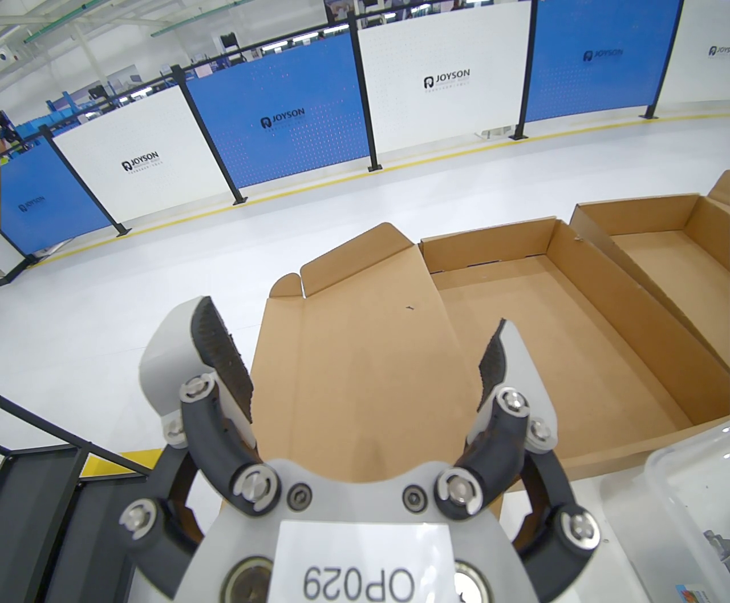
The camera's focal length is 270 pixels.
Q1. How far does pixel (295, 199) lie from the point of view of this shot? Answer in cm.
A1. Estimated at 242 centimeters.

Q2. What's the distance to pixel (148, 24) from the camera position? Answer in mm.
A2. Estimated at 2832 millimeters.

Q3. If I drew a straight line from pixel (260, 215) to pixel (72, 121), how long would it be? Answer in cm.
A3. About 182 centimeters, straight-line.

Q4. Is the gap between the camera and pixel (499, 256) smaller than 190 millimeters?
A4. nope

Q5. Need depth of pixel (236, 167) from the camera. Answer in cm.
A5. Close to 252 centimeters.

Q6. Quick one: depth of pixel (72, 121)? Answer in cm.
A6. Depth: 209 centimeters.

